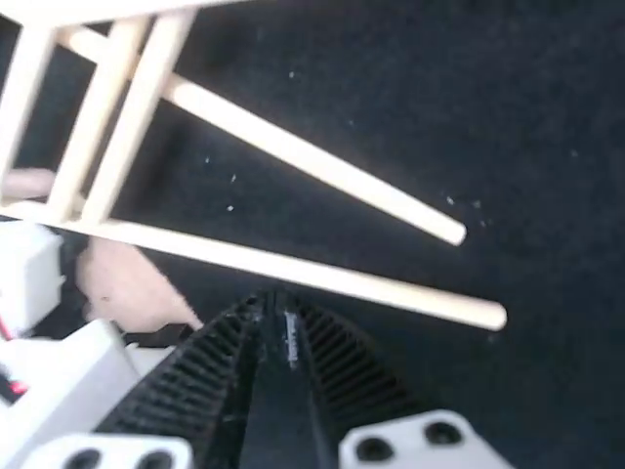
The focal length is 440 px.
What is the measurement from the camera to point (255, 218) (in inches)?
5.10

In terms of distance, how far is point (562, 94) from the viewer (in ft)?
0.33

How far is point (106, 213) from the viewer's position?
134mm

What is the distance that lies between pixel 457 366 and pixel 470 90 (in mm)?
83

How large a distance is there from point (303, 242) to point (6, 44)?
0.314ft

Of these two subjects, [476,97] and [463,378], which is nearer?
[476,97]

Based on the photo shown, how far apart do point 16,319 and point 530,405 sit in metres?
0.16

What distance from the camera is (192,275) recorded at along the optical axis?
0.473 ft

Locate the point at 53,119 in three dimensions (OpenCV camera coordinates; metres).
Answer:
(-0.079, -0.034, 0.130)

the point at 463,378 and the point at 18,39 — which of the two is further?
the point at 463,378

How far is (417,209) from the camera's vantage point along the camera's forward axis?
0.384 ft

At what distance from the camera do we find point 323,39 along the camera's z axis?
4.12 inches

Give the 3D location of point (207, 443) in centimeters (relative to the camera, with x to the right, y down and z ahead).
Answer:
(-2.0, 3.7, 7.8)

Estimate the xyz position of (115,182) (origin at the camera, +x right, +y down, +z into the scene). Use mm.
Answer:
(-59, -15, 127)

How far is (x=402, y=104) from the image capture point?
0.350 feet

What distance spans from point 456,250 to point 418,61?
50 mm

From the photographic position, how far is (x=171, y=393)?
8.9 cm

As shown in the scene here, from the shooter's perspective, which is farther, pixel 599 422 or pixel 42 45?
pixel 599 422

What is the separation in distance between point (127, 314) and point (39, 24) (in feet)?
0.31

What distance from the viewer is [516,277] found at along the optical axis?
0.394 feet

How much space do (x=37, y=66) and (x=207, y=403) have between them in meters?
0.10
